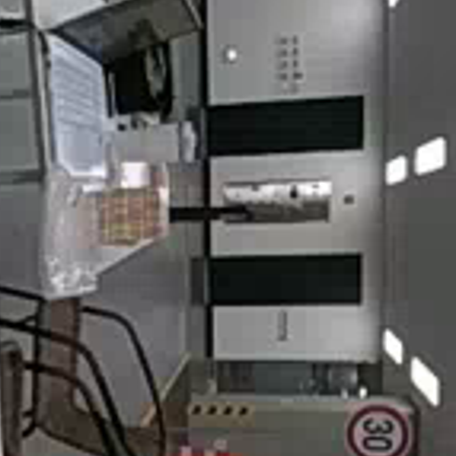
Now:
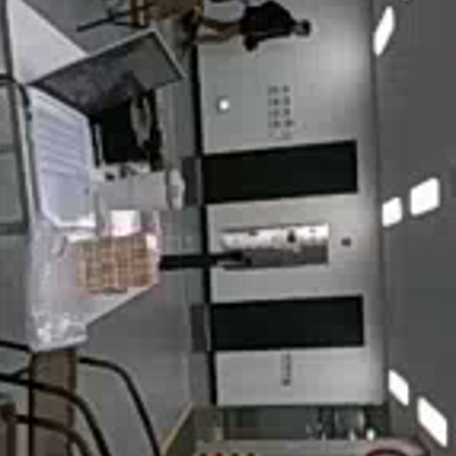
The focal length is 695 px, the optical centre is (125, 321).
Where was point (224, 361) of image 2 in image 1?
[222, 315]
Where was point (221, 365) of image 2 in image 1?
[218, 318]
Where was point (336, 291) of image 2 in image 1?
[336, 249]
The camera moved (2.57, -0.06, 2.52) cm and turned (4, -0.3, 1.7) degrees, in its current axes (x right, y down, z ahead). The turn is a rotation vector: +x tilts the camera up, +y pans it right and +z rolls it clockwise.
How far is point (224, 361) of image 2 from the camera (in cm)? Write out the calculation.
Same point in image 1: (222, 315)
Lens distortion: small
With the camera's turn undone = (222, 315) rotated by (-4, 0.3, -1.7) degrees = (226, 361)
Shift in x = 226 − 224 = 2 px, too small to triangulate
Depth ≈ 954.7 cm
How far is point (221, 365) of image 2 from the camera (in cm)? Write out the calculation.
Same point in image 1: (218, 318)
Lens distortion: small
With the camera's turn undone = (218, 318) rotated by (-4, 0.3, -1.7) degrees = (222, 364)
Shift in x = 222 − 221 = 1 px, too small to triangulate
Depth ≈ 956.4 cm
